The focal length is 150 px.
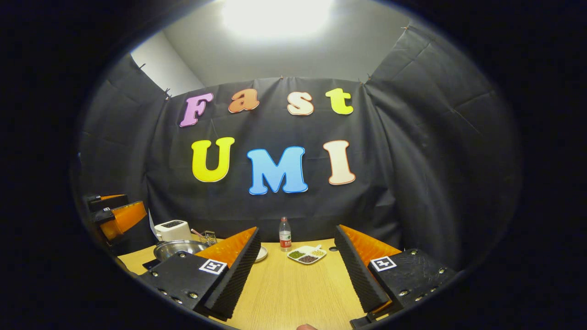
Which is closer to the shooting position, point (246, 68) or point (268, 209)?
point (268, 209)

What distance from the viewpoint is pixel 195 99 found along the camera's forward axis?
887 millimetres

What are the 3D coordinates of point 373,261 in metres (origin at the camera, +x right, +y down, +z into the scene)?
(0.050, 0.067, 0.065)

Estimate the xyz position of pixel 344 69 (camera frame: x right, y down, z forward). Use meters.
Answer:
(0.852, -1.925, 1.853)

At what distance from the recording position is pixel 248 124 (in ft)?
2.92

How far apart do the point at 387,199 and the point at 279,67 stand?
2.58m

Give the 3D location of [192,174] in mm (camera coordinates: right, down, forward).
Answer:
(-684, 47, 819)

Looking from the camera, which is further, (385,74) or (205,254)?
(385,74)

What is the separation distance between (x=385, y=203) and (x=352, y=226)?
255mm

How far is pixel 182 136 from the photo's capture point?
83.3 cm

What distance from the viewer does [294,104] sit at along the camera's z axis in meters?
0.93

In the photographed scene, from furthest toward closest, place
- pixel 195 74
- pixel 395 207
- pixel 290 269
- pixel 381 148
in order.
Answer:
pixel 195 74, pixel 381 148, pixel 395 207, pixel 290 269

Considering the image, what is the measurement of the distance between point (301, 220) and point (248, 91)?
1098 millimetres

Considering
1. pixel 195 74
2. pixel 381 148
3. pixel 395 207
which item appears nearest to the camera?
pixel 395 207

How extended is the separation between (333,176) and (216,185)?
71.0 centimetres

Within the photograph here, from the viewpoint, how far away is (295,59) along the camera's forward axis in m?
1.75

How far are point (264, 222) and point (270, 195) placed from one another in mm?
187

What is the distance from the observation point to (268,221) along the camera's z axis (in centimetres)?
79.1

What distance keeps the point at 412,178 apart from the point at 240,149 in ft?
3.30

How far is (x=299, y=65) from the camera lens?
74.00 inches

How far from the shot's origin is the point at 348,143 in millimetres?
867

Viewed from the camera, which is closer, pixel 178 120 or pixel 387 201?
pixel 387 201

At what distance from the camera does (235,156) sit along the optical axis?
0.85 metres
